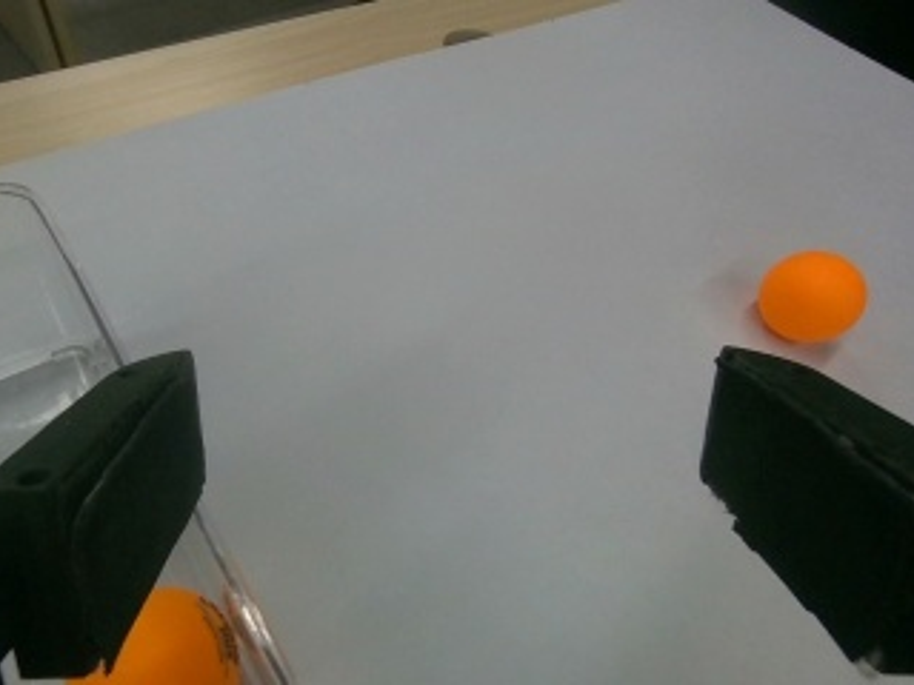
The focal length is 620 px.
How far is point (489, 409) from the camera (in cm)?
24.1
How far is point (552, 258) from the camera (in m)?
0.295
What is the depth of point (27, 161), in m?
0.291
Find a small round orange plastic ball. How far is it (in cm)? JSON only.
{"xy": [812, 286], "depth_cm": 25.7}
